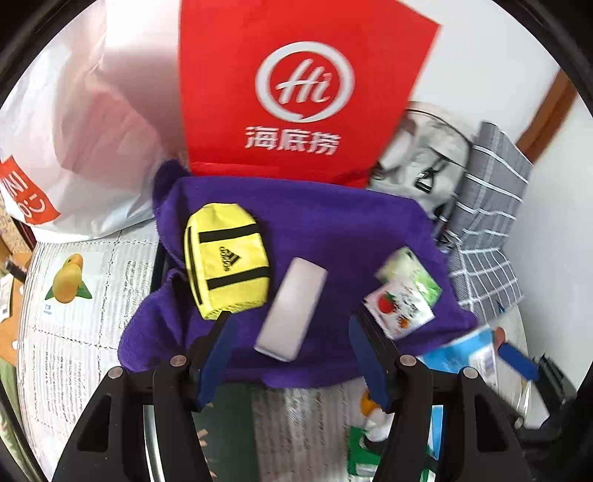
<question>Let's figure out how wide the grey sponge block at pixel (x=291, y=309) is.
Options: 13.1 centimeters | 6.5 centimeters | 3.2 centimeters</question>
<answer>3.2 centimeters</answer>
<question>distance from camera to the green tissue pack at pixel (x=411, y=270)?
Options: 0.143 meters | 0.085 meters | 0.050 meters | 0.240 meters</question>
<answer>0.240 meters</answer>
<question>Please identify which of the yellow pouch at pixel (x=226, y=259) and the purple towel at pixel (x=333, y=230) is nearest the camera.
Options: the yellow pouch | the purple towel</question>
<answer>the yellow pouch</answer>
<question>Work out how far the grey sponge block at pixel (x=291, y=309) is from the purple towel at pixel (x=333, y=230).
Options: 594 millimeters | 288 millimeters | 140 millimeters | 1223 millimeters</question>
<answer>140 millimeters</answer>
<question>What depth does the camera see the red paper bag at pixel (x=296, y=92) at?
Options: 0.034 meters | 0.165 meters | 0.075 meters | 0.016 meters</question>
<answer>0.165 meters</answer>
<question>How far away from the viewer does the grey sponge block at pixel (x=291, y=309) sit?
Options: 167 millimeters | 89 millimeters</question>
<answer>167 millimeters</answer>
